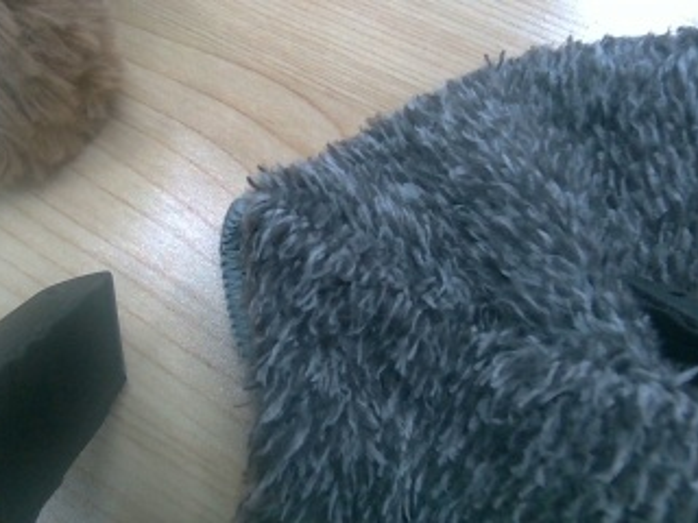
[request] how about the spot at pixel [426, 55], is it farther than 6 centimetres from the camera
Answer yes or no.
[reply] yes
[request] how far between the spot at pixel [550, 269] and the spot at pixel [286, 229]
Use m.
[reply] 0.043 metres
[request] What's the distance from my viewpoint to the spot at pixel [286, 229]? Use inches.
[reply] 3.2 inches
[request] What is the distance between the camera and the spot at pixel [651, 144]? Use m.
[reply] 0.086 metres
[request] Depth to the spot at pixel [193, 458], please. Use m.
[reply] 0.086 metres
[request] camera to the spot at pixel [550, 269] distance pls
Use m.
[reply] 0.076 metres
